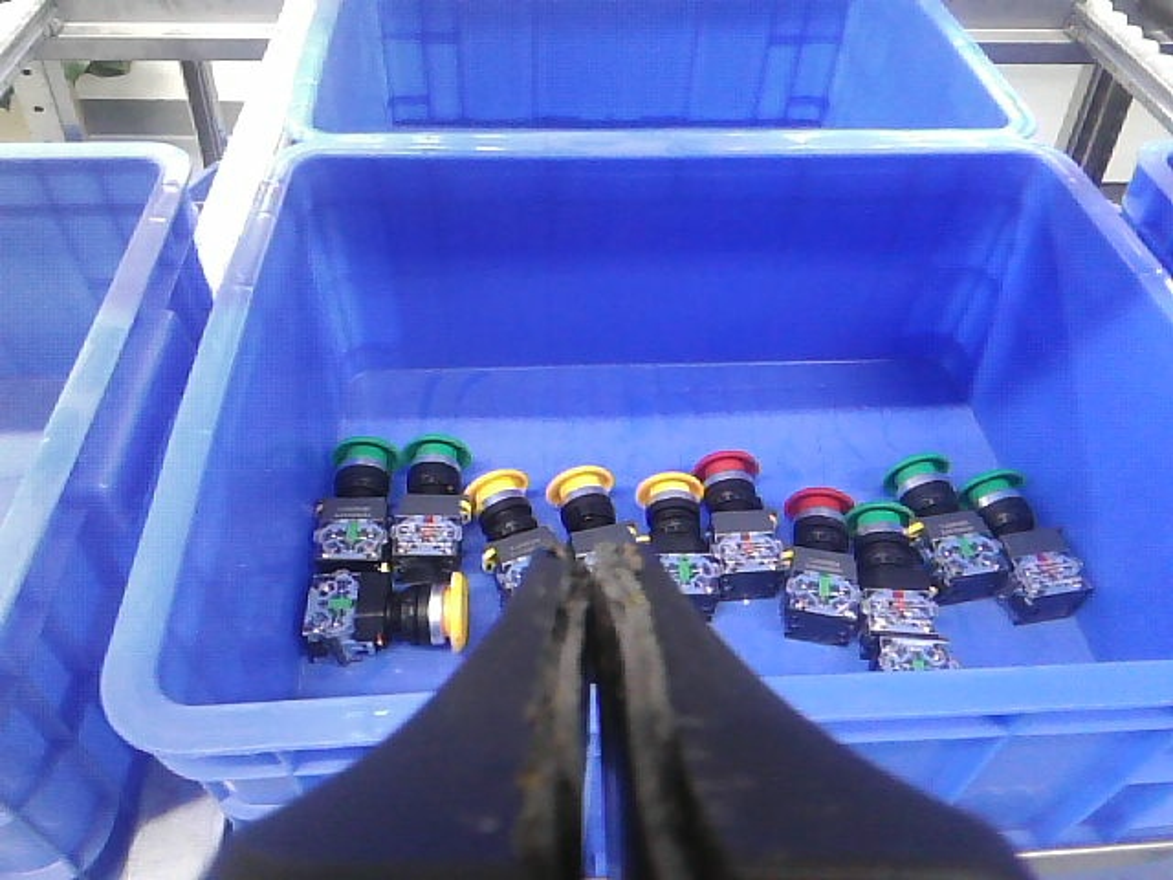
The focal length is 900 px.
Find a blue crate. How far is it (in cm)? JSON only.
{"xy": [393, 65], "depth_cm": 76.3}
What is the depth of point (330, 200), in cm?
48.2
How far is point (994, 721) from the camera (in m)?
0.289
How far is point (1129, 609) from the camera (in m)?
0.432
